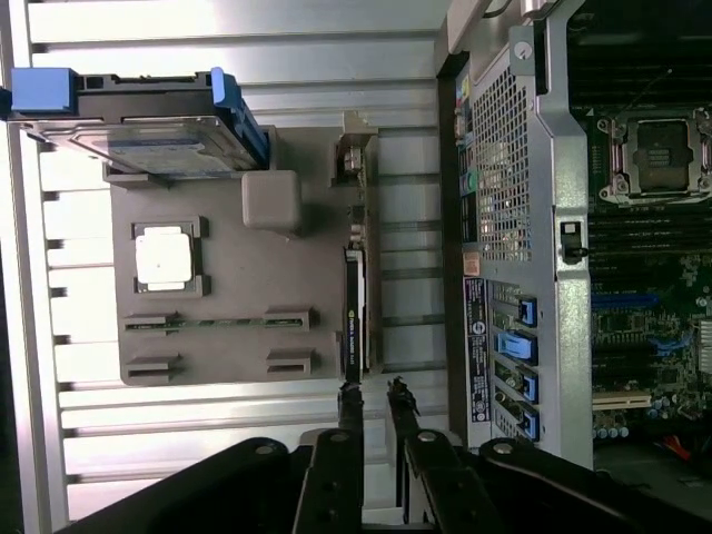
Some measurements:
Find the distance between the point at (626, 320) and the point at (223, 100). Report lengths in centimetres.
34.9

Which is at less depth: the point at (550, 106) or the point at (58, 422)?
point at (550, 106)

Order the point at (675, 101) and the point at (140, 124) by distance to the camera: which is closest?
point at (140, 124)

